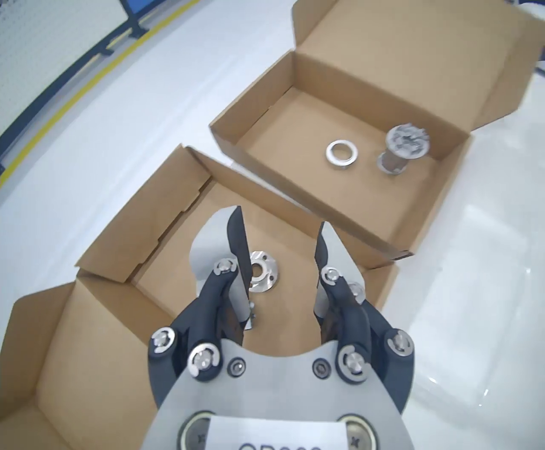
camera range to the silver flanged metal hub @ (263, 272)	27.6 cm
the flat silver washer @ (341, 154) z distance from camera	34.0 cm
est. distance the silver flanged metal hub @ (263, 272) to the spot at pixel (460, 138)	34.5 cm
